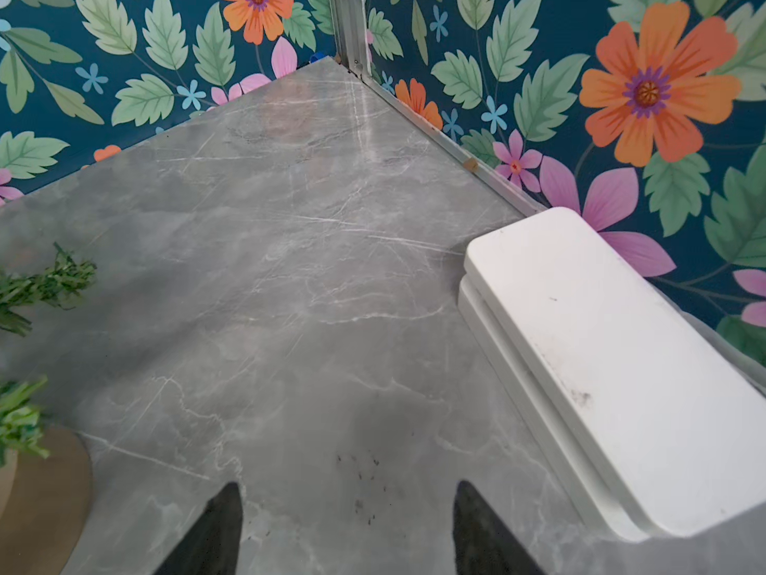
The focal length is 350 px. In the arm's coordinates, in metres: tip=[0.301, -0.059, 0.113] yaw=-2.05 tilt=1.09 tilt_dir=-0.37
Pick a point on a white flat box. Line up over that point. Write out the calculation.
White flat box: at (621, 376)
Going straight down, the gripper lands at: (378, 532)
Offset right in the image: about 0.112 m
Offset up in the image: about 0.051 m
Image right, in the arm's axes = (cos(yaw), sin(yaw)) = (cos(-2.05), sin(-2.05)) = (-0.461, -0.887)
Image up, in the arm's axes = (-sin(yaw), cos(yaw)) = (0.887, -0.461)
Move = offset right * image right + offset up * image up = 0.112 * (-0.461, -0.887) + 0.051 * (0.887, -0.461) = (-0.006, -0.123) m
Target = tip + move = (0.301, -0.059) + (-0.006, -0.123) = (0.295, -0.182) m
Distance to move = sqrt((-0.006)^2 + (-0.123)^2) = 0.123 m
Lined up before the move (within 0.02 m)? 0.123 >= 0.02, so no
